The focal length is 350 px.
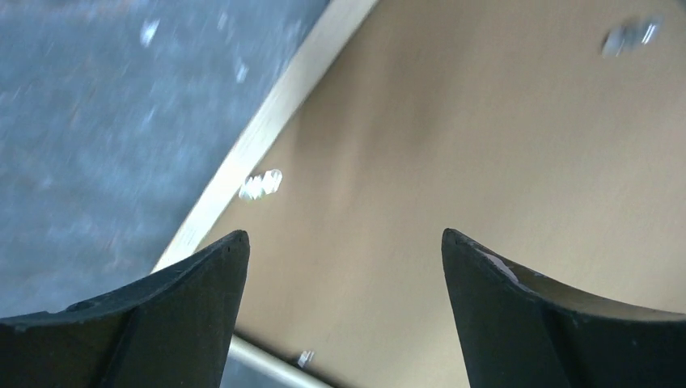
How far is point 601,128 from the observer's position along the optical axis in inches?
7.08

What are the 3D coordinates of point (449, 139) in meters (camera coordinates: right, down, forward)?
(0.054, -0.030, 0.187)

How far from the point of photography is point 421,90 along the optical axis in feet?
0.575

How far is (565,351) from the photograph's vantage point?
0.066 metres

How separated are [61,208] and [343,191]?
0.606 ft

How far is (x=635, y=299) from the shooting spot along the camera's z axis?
0.233 meters

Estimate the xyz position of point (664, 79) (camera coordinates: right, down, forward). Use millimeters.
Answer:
(153, -56, 167)

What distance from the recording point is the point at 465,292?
0.120 metres

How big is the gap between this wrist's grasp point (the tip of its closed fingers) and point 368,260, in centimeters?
8.3

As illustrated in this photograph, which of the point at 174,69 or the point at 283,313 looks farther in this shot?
the point at 283,313

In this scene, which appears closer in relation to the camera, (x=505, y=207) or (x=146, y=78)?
(x=146, y=78)

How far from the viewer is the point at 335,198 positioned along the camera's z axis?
209mm

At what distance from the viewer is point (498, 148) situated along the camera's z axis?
7.39 inches

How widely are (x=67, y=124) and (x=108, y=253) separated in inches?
3.66

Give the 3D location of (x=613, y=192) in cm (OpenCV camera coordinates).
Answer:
(15.0, -0.1, 19.6)

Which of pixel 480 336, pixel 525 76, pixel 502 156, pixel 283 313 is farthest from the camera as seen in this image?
pixel 283 313

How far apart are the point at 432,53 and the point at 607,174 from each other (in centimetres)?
12.0

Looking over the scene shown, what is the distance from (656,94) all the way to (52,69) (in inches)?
12.12

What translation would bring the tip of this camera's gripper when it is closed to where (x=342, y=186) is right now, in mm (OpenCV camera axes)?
(-2, -24, 55)

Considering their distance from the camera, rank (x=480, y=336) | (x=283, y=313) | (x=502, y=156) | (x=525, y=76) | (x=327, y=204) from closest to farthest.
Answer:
(x=480, y=336)
(x=525, y=76)
(x=502, y=156)
(x=327, y=204)
(x=283, y=313)

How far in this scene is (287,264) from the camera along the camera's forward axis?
23.6 centimetres

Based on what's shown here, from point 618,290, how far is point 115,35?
33.2cm

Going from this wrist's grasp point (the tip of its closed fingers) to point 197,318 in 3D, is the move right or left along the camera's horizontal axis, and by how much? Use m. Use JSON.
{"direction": "left", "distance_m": 0.040}

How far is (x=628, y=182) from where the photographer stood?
7.58 inches

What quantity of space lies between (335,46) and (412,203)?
96 millimetres

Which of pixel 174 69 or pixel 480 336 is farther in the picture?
pixel 174 69

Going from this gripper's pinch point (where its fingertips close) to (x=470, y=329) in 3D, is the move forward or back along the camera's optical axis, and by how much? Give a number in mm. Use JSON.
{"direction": "back", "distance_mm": 34}
